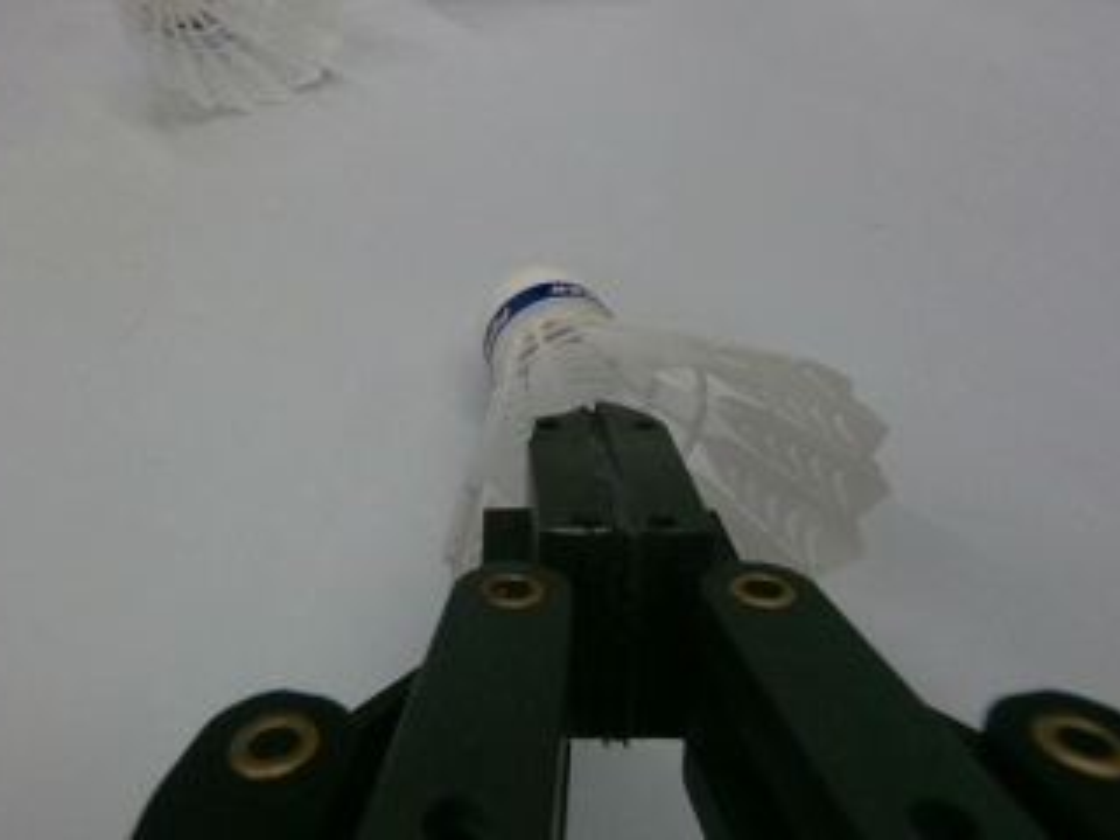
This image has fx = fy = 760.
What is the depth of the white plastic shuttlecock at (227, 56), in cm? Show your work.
True size ≈ 5.8 cm
Edge pixels: (145, 56), (327, 56)
Apparent size = 327 - 145 = 182 px
Distance from the camera = focal length × true size / apparent size = 760 × 5.8 / 182 = 24.2 cm
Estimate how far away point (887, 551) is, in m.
0.140
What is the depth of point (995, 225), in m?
0.206
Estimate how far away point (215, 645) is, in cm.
12.4
